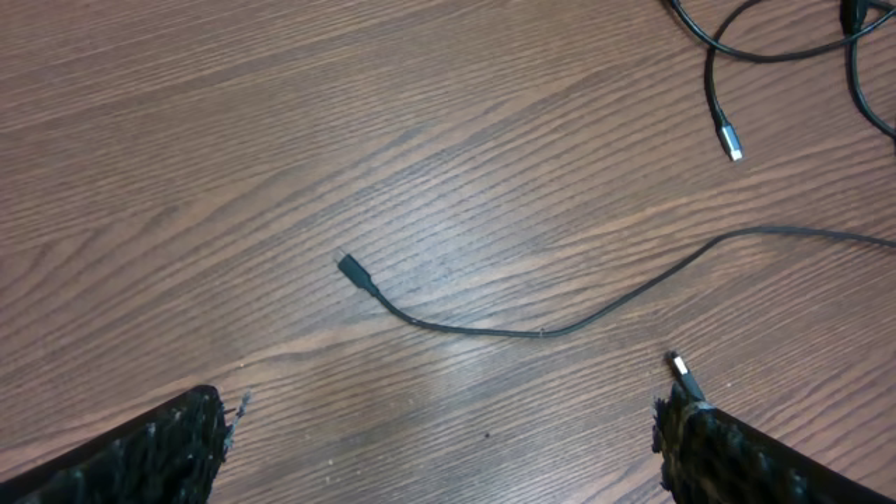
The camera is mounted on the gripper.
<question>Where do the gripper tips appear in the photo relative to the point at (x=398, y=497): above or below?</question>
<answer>In the photo, the gripper tips are above the point at (x=398, y=497).</answer>
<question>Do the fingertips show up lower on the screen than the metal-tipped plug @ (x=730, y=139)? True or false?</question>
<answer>True.</answer>
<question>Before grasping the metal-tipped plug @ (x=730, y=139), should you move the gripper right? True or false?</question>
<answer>true</answer>
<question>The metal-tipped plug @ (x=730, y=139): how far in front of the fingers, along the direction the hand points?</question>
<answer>Close to 29.5 centimetres.</answer>
